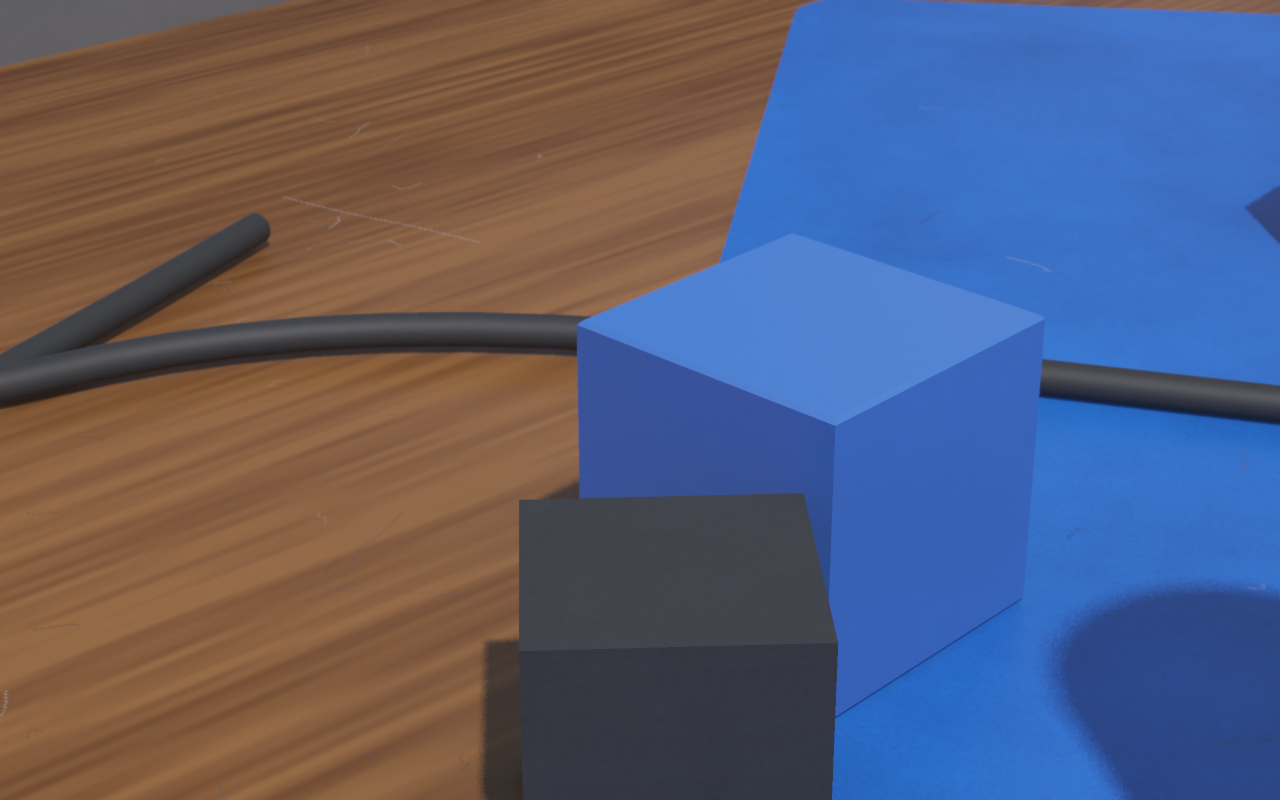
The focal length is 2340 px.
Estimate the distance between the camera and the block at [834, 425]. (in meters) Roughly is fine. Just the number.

0.31

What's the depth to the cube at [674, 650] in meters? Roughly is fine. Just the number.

0.28

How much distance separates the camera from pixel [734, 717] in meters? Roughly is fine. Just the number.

0.28

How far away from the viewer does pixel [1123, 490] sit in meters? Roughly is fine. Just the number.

0.40

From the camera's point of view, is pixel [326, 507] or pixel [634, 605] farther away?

pixel [326, 507]

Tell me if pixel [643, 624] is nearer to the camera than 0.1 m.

no

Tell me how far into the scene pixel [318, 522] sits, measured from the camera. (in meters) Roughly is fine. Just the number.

0.39

